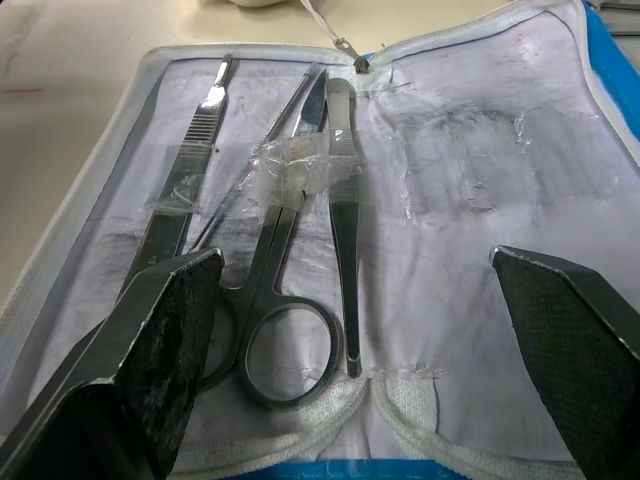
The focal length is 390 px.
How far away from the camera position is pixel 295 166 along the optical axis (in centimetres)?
11.3

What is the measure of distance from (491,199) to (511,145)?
20 millimetres

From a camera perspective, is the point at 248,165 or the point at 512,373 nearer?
the point at 512,373

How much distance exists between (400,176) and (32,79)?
161mm

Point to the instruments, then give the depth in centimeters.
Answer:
(290, 220), 10.2 centimeters

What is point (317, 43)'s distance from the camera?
0.16 m

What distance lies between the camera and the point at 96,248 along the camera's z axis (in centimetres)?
9.8

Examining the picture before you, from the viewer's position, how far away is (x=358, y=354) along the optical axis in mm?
81

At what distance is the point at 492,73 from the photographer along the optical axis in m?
0.12

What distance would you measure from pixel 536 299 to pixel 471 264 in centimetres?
1.5

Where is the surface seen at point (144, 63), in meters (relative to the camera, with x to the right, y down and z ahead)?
(-0.067, -0.067, 0.150)

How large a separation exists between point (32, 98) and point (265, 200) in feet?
0.39

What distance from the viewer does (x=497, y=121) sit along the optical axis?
0.369ft

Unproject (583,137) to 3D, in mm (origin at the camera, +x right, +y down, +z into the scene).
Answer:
(73, -28, 107)

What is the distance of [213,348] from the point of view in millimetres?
84

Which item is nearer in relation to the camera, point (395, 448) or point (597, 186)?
point (395, 448)

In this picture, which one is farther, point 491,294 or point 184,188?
point 184,188

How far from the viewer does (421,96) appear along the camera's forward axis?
12.5 cm
